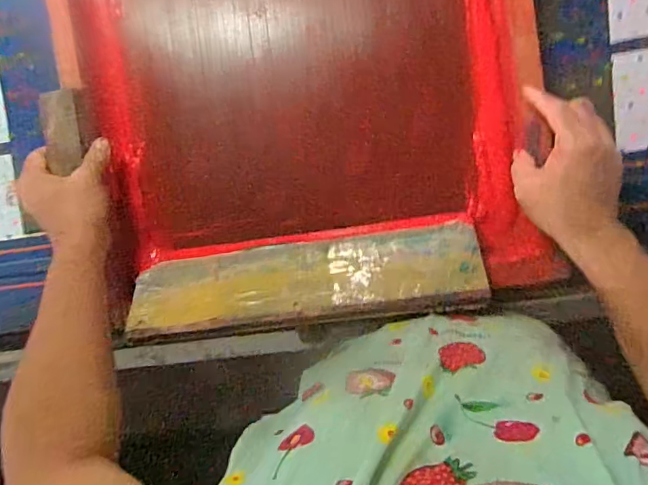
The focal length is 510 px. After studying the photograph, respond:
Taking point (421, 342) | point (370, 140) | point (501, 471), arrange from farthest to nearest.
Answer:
point (370, 140) > point (421, 342) > point (501, 471)

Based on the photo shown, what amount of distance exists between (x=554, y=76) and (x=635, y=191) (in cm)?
15.7

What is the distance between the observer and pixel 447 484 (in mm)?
301

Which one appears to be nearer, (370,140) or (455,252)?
(455,252)

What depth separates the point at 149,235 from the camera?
62.8 cm

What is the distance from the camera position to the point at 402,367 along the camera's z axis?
42.1cm

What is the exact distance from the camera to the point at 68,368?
52.2 centimetres

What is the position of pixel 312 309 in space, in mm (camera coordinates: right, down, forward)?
(-12, 69, 531)

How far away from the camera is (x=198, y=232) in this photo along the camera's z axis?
24.83 inches

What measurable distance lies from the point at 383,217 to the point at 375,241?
0.052m

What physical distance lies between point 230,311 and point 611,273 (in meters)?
0.374

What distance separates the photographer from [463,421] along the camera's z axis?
0.360 meters

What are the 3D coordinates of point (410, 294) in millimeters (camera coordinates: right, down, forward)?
(89, 53, 526)

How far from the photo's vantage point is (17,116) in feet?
2.125

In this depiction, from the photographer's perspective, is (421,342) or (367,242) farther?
(367,242)

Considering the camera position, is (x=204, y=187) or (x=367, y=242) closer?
(x=367, y=242)

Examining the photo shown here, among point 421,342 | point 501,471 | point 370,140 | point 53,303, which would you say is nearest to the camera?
point 501,471

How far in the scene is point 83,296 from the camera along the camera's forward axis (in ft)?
1.798

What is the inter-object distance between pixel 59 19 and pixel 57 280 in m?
0.297

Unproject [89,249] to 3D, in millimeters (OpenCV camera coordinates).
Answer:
(-256, 8, 559)

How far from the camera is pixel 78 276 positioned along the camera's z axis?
54.6cm

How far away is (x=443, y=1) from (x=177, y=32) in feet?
1.020

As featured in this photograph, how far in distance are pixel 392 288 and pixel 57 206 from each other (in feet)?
1.194
